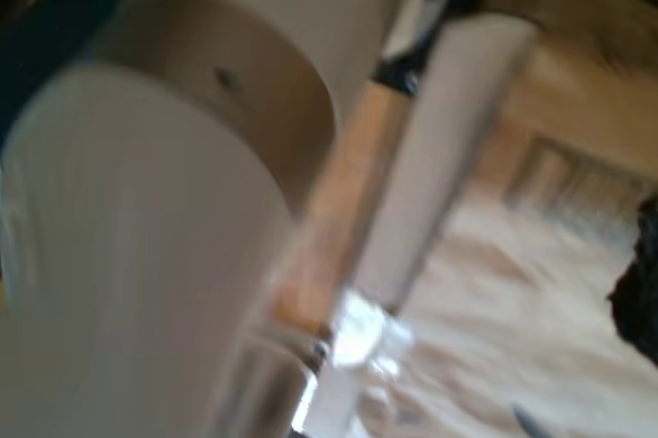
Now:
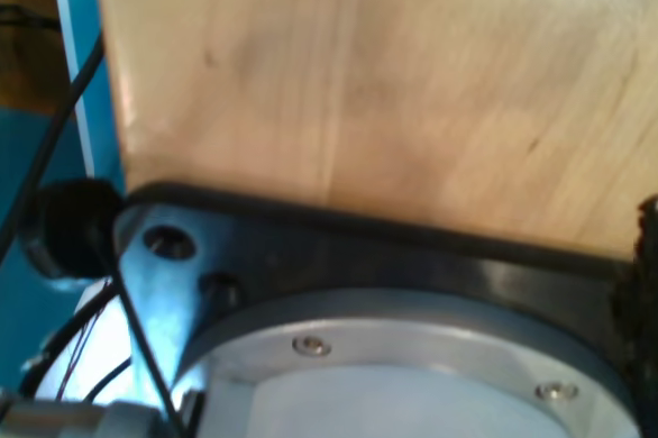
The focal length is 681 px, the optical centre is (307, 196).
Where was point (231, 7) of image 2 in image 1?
out of view
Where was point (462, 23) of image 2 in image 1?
out of view
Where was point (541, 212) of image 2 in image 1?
out of view
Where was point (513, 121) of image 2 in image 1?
out of view
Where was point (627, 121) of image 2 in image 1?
out of view
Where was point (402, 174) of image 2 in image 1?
out of view
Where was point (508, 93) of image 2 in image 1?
out of view
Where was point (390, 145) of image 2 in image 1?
out of view
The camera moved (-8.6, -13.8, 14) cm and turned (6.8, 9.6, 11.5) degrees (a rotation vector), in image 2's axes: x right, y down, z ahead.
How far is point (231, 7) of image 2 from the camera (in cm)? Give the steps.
In image 1: out of view, so can't triangulate
Depth ≈ 10.5 cm
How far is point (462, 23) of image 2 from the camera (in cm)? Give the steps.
In image 1: out of view, so can't triangulate
Depth ≈ 10.1 cm
